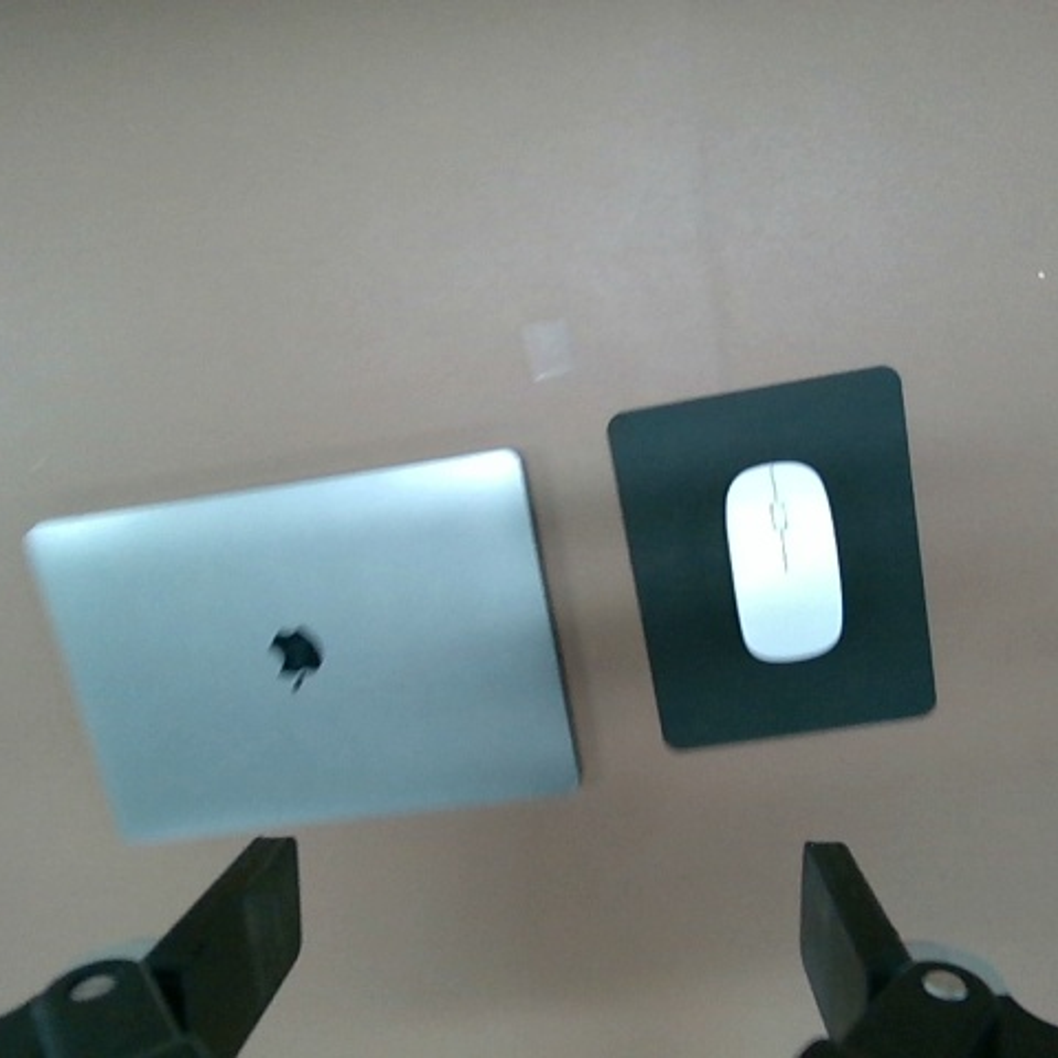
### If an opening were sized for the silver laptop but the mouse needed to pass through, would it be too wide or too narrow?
Too wide.

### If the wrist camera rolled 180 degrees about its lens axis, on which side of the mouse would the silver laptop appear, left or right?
Right.

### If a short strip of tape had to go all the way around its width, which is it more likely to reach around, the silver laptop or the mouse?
The mouse.

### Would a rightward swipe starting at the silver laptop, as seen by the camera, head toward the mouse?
Yes.

